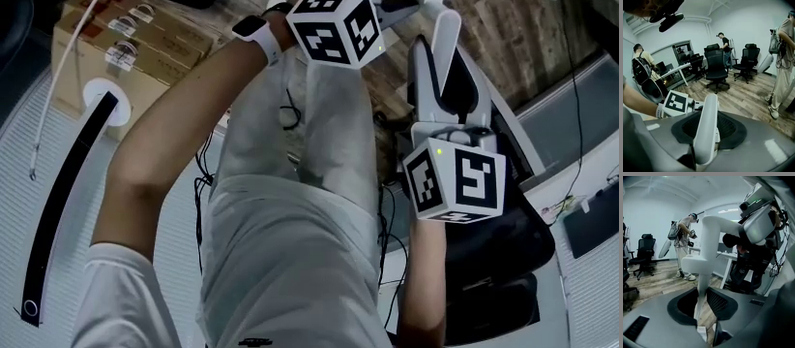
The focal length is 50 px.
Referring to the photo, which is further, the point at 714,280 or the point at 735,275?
the point at 714,280

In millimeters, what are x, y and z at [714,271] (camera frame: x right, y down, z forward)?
(202, 327, 1708)

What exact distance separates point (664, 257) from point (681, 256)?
175.1 centimetres

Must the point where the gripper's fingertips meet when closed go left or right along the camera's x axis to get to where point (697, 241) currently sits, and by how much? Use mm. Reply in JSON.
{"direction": "left", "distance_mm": 510}

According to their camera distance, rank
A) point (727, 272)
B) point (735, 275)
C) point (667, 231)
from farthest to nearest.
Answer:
point (667, 231) > point (727, 272) > point (735, 275)

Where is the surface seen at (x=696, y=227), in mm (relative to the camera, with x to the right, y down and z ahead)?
(-519, -1556, 1967)

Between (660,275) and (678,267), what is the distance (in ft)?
2.302

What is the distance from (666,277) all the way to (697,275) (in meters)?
0.844

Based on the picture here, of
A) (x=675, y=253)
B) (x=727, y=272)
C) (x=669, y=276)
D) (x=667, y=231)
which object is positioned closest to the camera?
(x=727, y=272)

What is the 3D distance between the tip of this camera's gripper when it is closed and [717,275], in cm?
160.1

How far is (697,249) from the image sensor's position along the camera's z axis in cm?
114.4

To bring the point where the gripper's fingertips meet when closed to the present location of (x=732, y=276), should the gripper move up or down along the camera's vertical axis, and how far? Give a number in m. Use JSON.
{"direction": "down", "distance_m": 0.167}

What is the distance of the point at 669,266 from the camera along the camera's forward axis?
58.53 inches

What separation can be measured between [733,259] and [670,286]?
4.077ft

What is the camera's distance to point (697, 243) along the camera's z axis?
210.7 centimetres

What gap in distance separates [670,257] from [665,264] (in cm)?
63.0

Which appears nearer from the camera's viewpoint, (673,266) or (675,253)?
(673,266)

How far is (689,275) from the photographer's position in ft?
3.658

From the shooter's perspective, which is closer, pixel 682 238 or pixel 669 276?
pixel 682 238

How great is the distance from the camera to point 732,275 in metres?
0.729

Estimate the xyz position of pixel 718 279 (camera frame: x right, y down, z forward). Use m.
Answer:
(0.276, 0.517, 1.437)

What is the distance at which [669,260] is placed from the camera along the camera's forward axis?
2.034 m

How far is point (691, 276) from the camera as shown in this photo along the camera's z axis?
112.3 centimetres

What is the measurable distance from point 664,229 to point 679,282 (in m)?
2.291

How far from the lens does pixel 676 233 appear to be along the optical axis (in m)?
0.757

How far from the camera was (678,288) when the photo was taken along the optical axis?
795 mm

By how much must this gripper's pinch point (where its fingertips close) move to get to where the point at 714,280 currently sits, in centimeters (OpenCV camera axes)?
(17.4, 45.9, 126.4)
